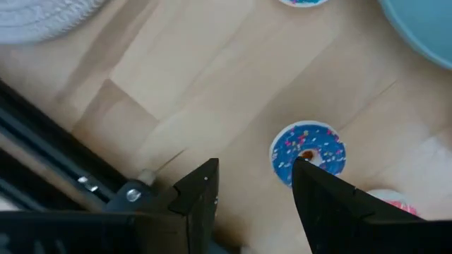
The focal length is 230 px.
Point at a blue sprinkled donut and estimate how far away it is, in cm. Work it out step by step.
Position in the image: (308, 140)
Endpoints: (271, 159), (341, 142)
Apparent span = sqrt((341 - 271)**2 + (159 - 142)**2) = 72 px
Physical span ~ 4.6 cm
Distance from the camera = focal length * physical span / apparent span = 230 * 4.6 / 72 = 14.7 cm
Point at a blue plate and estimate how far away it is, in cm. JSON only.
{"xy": [419, 17], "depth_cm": 12.5}
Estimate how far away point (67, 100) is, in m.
0.166
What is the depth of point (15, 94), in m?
0.165
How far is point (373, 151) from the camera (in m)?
0.158
